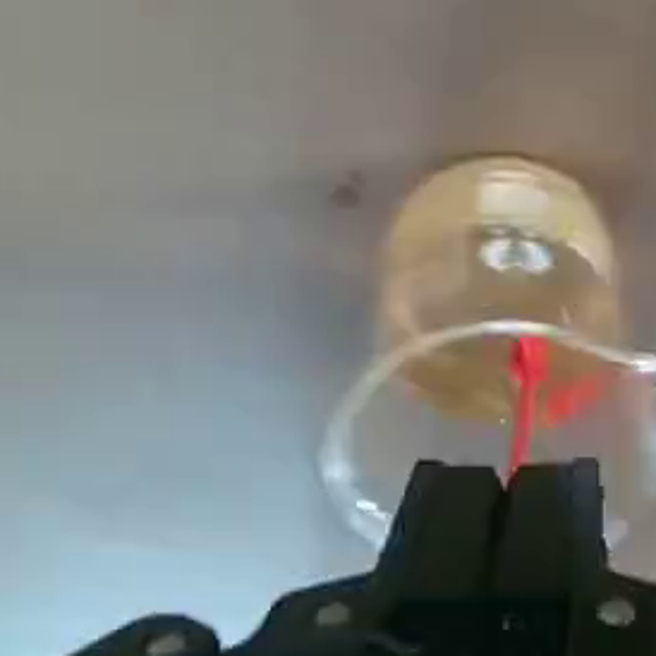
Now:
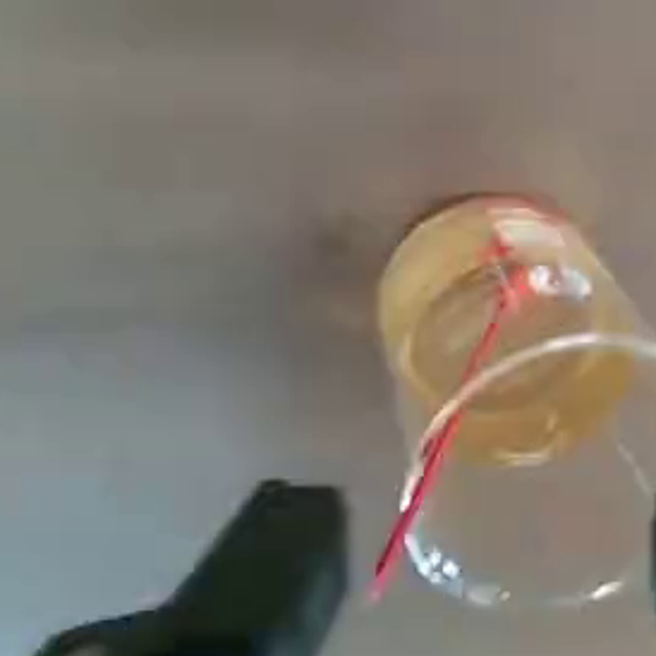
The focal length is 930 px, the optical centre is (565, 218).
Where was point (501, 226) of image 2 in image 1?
[485, 194]
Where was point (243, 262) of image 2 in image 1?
[258, 208]
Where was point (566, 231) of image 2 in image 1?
[565, 196]
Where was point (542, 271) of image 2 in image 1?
[503, 243]
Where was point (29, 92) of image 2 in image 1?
[52, 47]
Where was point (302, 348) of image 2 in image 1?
[320, 291]
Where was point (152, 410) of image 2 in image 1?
[188, 338]
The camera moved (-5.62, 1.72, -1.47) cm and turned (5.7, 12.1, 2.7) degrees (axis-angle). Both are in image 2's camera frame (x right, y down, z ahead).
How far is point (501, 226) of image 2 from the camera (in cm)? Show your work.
In image 1: (485, 194)
Lens distortion: small
Without the rotation = (485, 194) rotated by (-5.7, -12.1, -2.7) degrees = (281, 297)
Shift in x = 281 - 501 = -220 px
Pixels from centre = 281 - 565 = -284 px
Depth = (focal length * move right - pixels from centre * move ahead) / shift = (930 * (-5.62) - (-284) * (-1.47)) / (-220) = (-5226.6 - 417.48) / (-220) = -5644.08 / (-220) = 25.7 cm
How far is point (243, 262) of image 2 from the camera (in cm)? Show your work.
In image 1: (258, 208)
Lens distortion: small
Without the rotation = (258, 208) rotated by (-5.7, -12.1, -2.7) degrees = (20, 326)
Shift in x = 20 - 243 = -223 px
Pixels from centre = 20 - 565 = -545 px
Depth = (focal length * move right - pixels from centre * move ahead) / shift = (930 * (-5.62) - (-545) * (-1.47)) / (-223) = (-5226.6 - 801.15) / (-223) = -6027.75 / (-223) = 27.0 cm
